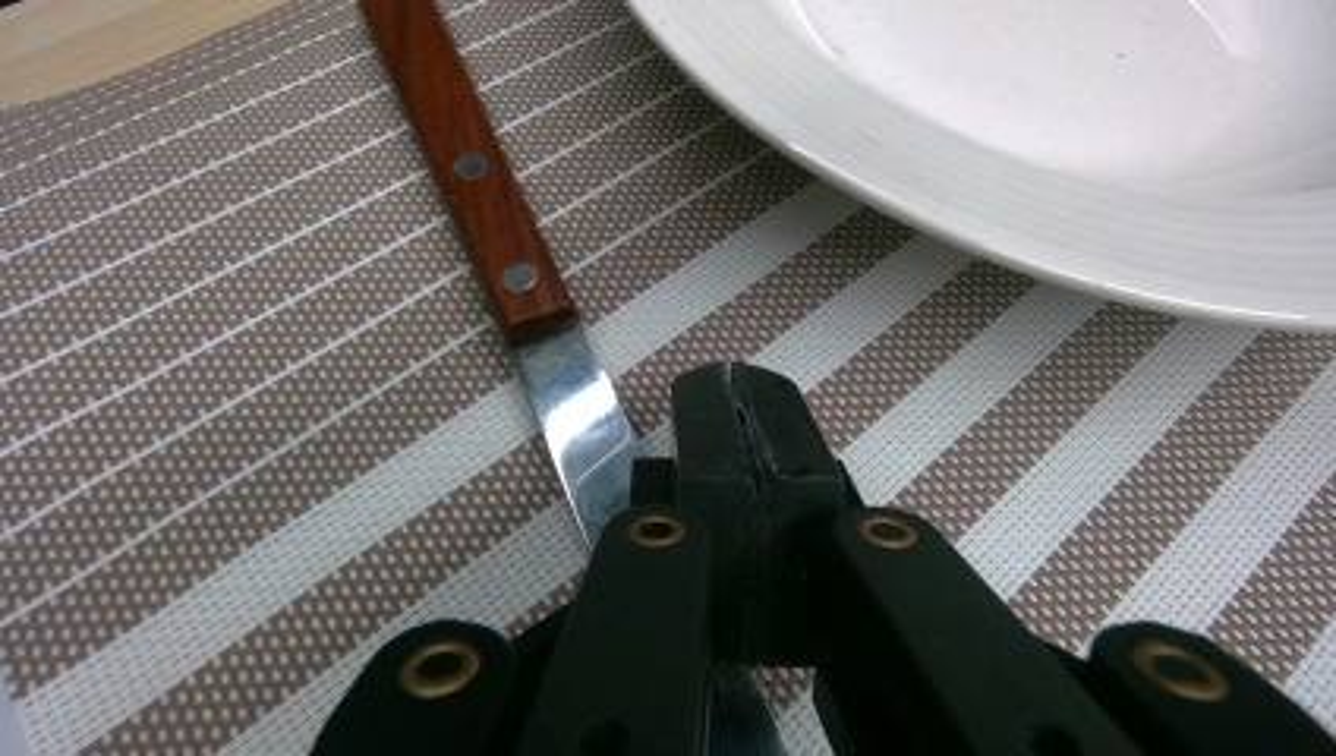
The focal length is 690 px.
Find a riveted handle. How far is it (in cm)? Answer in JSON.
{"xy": [474, 177], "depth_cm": 13.0}
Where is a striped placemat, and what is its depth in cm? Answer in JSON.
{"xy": [282, 489], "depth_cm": 10.8}
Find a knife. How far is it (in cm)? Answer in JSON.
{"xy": [568, 385], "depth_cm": 11.5}
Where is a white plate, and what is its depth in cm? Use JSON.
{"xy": [1088, 133], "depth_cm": 14.0}
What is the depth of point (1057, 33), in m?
0.153
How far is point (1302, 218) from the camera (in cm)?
10.5
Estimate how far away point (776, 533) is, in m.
0.076
